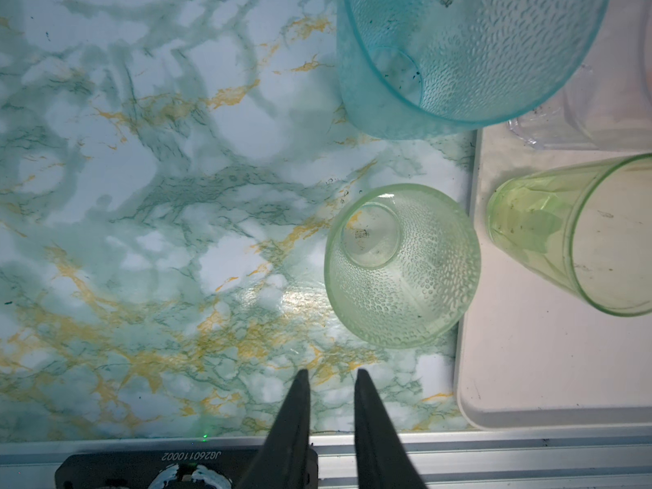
1. Of the two, point (271,120) and point (262,383), which is closest to the camera?
Point (271,120).
2. Can you estimate how far point (598,472) is from point (271,120)? Use mm. Roughly is fine.
405 mm.
3. Compared with point (597,363), is point (410,111) farther from the camera?
Nope.
4. If I'm looking through this camera, how far away is point (494,358)? Use mm. Roughly is fine.
226 mm.
5. I want to know how far point (131,22) is from the camera. Use mm. Roughly is fine.
168 mm.
6. What depth does the camera see point (598,472) at? Use mm. Roughly is fine.
259 mm.
